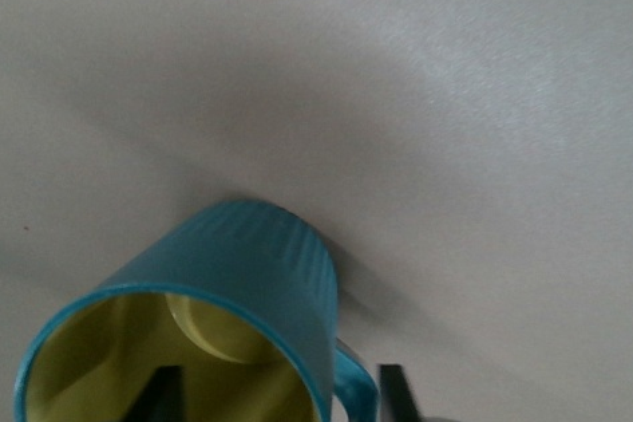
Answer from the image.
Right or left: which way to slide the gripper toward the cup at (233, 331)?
left

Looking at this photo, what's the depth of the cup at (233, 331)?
about 0.214 metres

